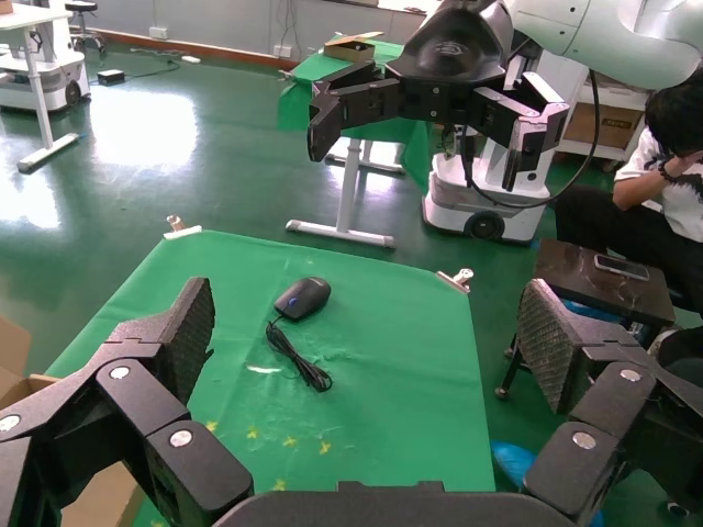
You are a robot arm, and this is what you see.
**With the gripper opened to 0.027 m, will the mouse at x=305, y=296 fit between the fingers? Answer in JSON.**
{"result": false}

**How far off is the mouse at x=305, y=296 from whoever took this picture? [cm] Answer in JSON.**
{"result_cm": 75.7}

